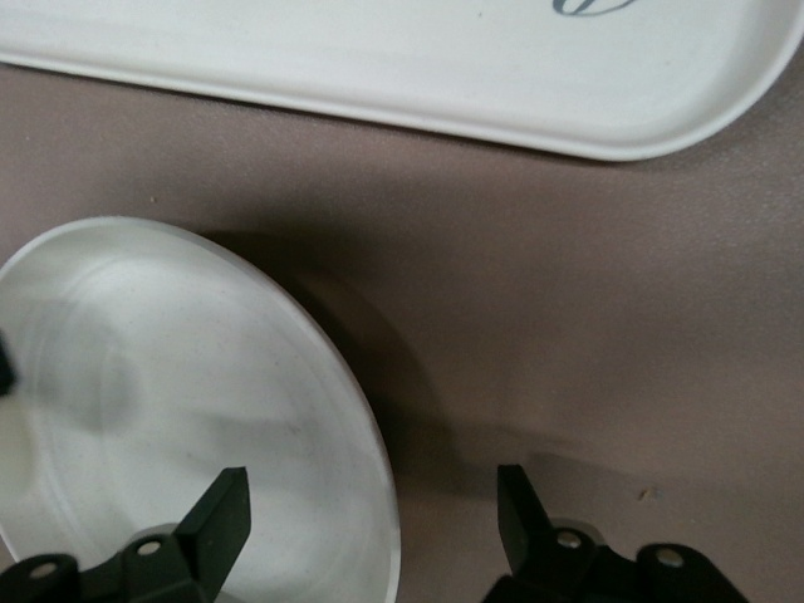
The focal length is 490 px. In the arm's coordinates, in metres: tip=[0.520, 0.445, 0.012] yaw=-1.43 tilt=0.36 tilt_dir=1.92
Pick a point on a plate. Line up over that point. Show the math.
Plate: pixel (168, 363)
Where the gripper would land: (373, 479)
Gap right in the picture ≈ -0.092 m
Gap up in the picture ≈ 0.029 m
Picture right, in the arm's axes = (cos(yaw), sin(yaw)) = (cos(-1.43), sin(-1.43)) = (0.140, -0.990)
Picture up, in the arm's axes = (-sin(yaw), cos(yaw)) = (0.990, 0.140)
Move = gap right × picture right + gap up × picture up = -0.092 × (0.140, -0.990) + 0.029 × (0.990, 0.140) = (0.016, 0.095) m
New position = tip + move = (0.520, 0.445) + (0.016, 0.095) = (0.536, 0.540) m
Length of the move = √(0.016² + 0.095²) = 0.096 m
Already lined up (within 0.02 m)? 0.096 ≥ 0.02, so no
